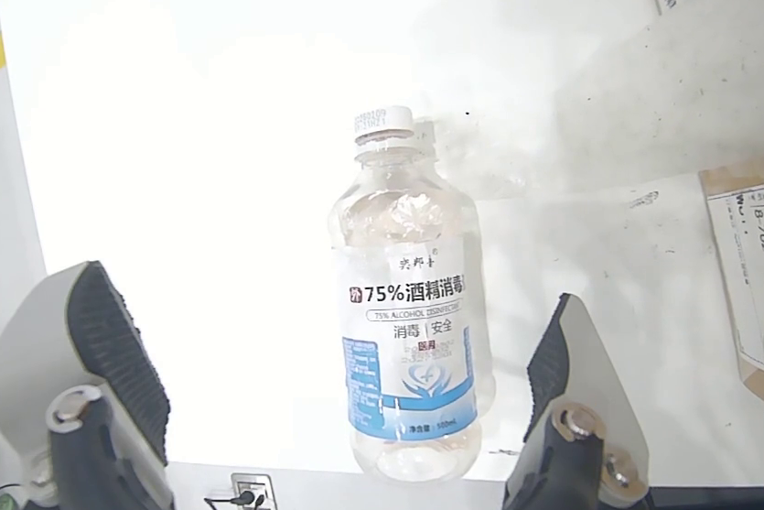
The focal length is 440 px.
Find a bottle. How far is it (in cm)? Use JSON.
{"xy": [403, 233], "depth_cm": 19.1}
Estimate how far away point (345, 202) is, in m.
0.207
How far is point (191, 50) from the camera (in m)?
0.282
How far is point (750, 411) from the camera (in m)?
0.198
